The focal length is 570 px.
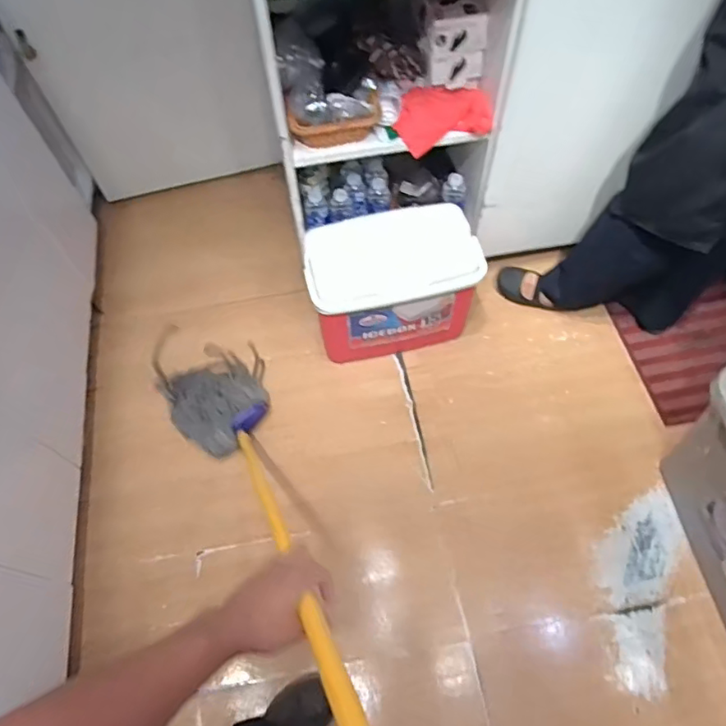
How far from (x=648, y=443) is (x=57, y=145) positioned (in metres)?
1.787

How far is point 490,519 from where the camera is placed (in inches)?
51.69

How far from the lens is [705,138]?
0.961 metres

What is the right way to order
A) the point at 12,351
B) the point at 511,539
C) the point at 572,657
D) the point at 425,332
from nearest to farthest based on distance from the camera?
the point at 12,351 < the point at 572,657 < the point at 511,539 < the point at 425,332

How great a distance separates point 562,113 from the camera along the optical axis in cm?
131.2

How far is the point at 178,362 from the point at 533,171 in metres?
1.039

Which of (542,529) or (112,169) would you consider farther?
(112,169)

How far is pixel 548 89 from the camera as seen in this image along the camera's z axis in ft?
4.228

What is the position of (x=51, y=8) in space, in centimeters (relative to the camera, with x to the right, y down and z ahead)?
(-72.2, -82.1, 131.0)

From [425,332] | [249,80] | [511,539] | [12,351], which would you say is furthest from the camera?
[249,80]

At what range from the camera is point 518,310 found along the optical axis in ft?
5.136

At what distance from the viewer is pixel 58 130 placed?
1578 mm

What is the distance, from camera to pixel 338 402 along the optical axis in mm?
1454

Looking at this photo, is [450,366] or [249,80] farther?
[249,80]

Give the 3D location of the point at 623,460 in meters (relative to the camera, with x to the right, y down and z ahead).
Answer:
(0.626, 0.234, 1.358)

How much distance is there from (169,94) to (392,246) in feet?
2.802

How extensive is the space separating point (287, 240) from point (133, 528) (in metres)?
0.957

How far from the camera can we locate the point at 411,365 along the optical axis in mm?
1495

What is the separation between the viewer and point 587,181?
1.394 metres

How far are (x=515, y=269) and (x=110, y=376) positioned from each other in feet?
3.689

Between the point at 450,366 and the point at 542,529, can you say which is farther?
the point at 450,366

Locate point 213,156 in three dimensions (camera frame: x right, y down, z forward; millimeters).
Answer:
(-491, -677, 1853)

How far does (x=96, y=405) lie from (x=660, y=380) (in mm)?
1441
